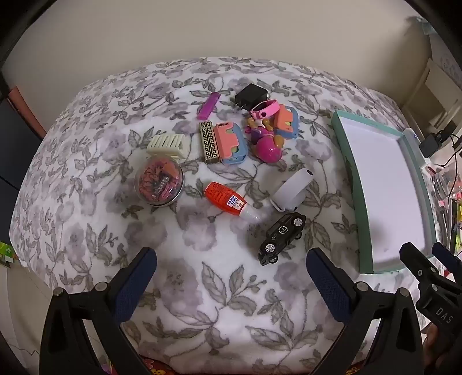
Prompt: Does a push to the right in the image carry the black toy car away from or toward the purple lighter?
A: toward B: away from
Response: B

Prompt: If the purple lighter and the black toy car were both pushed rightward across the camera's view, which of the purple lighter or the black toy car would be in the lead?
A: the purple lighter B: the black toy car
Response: B

